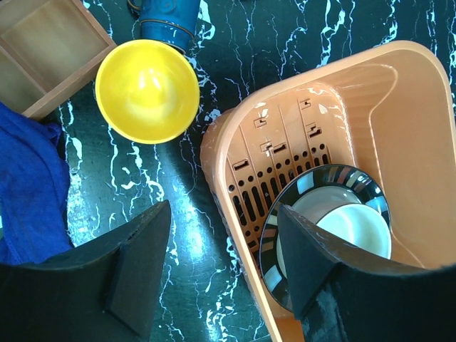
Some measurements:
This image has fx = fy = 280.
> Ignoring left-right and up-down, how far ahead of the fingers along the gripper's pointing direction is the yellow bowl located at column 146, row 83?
0.213 m
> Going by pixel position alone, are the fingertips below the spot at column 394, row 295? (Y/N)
N
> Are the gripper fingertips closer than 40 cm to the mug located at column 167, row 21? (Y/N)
Y
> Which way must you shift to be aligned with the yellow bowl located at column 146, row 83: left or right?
left
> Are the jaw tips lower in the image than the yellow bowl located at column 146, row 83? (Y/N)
Y
